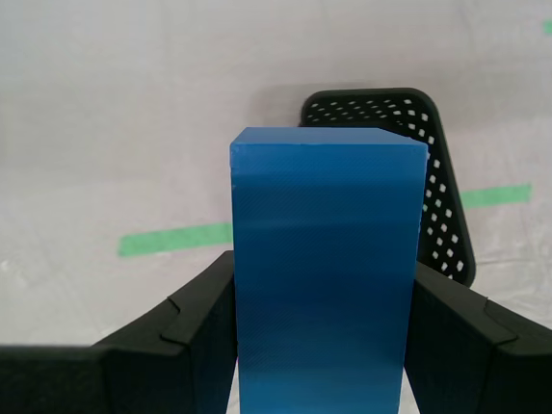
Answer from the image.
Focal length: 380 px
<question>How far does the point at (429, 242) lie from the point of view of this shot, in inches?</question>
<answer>14.8</answer>
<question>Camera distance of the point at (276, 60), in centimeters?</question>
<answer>39.1</answer>
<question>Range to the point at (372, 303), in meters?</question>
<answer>0.086</answer>
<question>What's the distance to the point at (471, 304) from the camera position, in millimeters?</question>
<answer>71</answer>
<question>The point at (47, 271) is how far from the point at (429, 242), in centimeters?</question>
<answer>34.8</answer>
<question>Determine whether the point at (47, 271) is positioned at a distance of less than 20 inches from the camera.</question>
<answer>Yes</answer>
